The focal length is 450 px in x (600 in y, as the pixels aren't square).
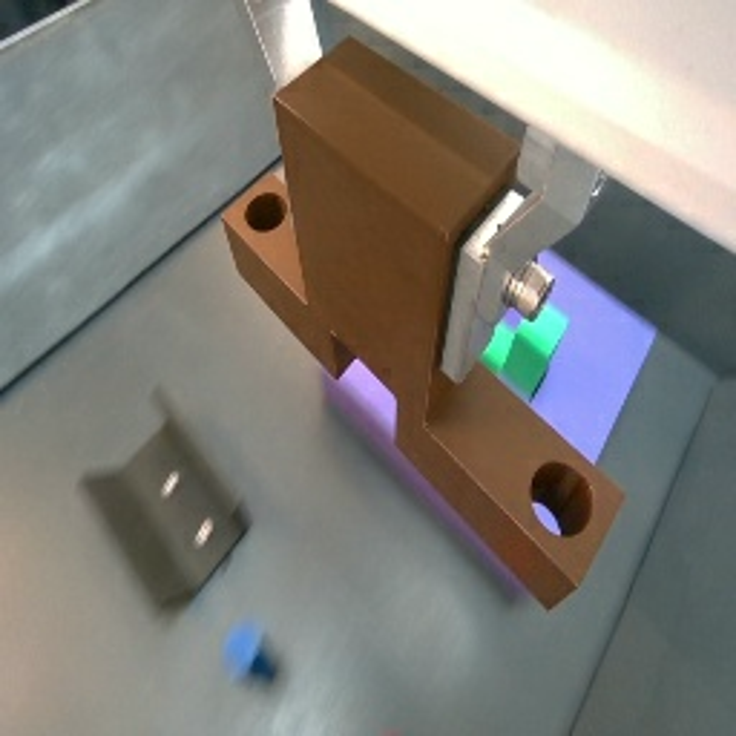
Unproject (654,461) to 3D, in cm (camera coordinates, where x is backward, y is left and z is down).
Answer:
(-43.2, -28.6, 6.8)

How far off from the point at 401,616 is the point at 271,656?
10.8 cm

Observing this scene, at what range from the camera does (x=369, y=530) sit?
0.403m

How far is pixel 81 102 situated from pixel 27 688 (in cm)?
42.9

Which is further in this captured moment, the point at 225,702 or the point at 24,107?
the point at 24,107

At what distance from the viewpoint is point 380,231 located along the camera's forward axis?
115 millimetres

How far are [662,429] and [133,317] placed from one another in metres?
0.565

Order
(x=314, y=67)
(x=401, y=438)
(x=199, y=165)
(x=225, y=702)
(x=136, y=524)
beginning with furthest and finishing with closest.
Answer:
(x=199, y=165) → (x=136, y=524) → (x=225, y=702) → (x=401, y=438) → (x=314, y=67)

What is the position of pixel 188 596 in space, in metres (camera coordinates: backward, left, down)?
(-0.370, 0.142, 0.143)

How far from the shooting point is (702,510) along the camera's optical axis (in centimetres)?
37.8

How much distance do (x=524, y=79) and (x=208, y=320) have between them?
0.467 metres

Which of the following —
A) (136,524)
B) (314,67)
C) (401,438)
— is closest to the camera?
(314,67)

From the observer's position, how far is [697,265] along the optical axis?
0.440m

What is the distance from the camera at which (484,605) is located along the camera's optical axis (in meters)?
0.377

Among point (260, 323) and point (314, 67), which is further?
point (260, 323)

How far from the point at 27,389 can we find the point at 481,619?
0.475 metres

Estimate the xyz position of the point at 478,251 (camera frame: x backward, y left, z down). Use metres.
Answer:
(-0.102, -0.027, -0.020)

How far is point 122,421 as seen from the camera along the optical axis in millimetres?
446

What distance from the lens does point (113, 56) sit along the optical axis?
1.628ft

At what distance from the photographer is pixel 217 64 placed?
0.552m

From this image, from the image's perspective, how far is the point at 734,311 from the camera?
0.432 m

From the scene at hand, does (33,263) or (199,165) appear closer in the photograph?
(33,263)

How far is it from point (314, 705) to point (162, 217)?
42.6 cm
